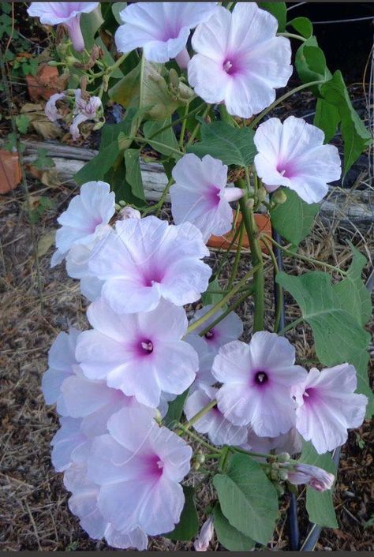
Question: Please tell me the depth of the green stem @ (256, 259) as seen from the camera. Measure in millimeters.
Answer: 1031

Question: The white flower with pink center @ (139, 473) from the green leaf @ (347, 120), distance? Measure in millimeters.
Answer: 465

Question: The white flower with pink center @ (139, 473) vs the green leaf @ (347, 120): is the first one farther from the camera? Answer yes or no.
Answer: No

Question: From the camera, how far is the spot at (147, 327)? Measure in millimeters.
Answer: 891

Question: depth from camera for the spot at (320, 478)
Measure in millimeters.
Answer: 952

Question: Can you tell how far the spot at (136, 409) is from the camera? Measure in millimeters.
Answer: 883

